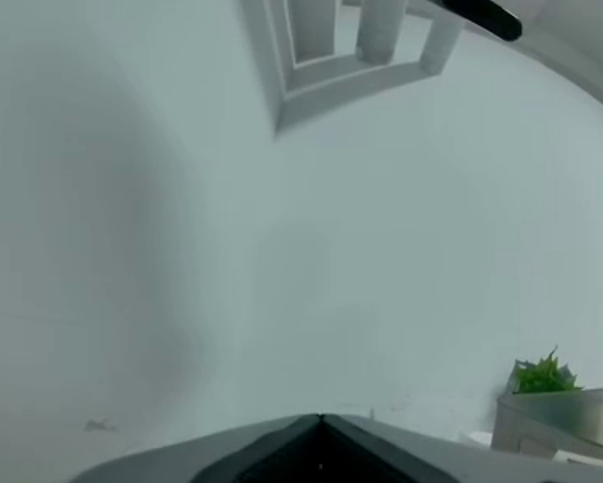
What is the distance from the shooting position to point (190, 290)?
13.25 inches

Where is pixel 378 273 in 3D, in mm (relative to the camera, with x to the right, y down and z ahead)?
(180, 70, 542)

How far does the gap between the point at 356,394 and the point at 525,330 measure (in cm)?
48.8

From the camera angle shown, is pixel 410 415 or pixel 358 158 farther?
pixel 358 158

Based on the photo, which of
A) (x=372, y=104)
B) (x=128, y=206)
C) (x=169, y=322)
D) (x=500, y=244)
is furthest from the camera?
(x=372, y=104)

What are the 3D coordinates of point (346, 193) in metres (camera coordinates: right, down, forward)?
(0.113, -0.123, 0.613)

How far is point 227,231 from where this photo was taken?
0.458m

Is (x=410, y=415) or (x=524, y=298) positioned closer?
(x=410, y=415)

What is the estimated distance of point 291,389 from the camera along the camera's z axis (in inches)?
18.67

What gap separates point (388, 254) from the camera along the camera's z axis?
554 mm

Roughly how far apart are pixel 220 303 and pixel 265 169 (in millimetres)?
380

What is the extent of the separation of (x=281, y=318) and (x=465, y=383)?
478 millimetres

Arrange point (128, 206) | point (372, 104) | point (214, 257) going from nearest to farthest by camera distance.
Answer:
point (128, 206) < point (214, 257) < point (372, 104)

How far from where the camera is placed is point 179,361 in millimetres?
294

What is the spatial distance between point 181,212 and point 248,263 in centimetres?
26.4

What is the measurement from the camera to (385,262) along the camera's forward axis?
549mm

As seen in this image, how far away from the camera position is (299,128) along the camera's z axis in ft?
2.270

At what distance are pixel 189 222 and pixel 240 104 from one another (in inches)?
10.77

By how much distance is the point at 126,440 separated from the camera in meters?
0.170

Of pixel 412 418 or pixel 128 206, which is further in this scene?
pixel 412 418

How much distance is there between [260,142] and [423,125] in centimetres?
47.1

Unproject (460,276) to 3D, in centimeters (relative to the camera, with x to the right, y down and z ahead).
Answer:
(38.9, 7.1, 52.0)

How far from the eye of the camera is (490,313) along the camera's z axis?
482 millimetres
